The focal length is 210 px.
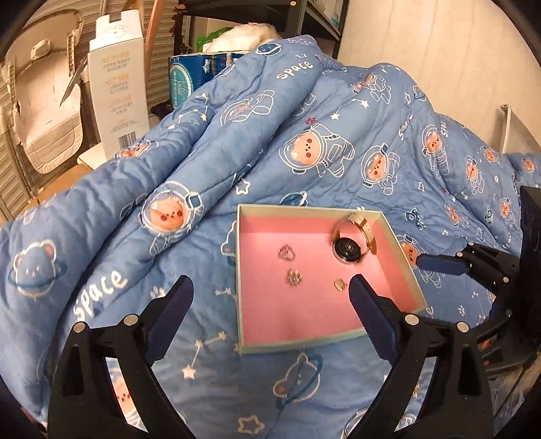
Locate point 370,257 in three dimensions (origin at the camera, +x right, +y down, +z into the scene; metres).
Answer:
(0.143, 0.056, 0.266)

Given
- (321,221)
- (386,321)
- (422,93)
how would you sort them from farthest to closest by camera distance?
1. (422,93)
2. (321,221)
3. (386,321)

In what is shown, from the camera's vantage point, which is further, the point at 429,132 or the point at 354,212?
the point at 429,132

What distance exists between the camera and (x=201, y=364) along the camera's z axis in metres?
0.142

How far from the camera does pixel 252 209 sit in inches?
9.21

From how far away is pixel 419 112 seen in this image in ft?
1.016

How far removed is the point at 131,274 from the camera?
0.161 meters

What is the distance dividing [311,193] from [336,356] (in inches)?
9.12

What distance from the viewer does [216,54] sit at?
327mm

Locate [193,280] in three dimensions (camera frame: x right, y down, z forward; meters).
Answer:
(-0.079, 0.065, 0.200)

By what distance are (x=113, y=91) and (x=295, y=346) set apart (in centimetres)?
48.4

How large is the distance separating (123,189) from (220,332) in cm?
17.1

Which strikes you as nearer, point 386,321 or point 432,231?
point 386,321

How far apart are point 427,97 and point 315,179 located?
124.5 cm

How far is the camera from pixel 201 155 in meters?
0.226

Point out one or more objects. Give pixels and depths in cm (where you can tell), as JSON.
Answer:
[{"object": "white carton", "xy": [115, 87], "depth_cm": 25.2}, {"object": "sparkly brooch", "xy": [294, 277], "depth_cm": 22.7}, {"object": "pink-lined box", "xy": [240, 270]}, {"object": "blue bear-print quilt", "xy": [304, 152], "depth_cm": 27.2}, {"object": "tan-strapped watch", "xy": [351, 246], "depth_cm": 26.3}, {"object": "silver ring", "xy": [287, 253]}]

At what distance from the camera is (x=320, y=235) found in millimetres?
280

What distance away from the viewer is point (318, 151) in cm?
27.3
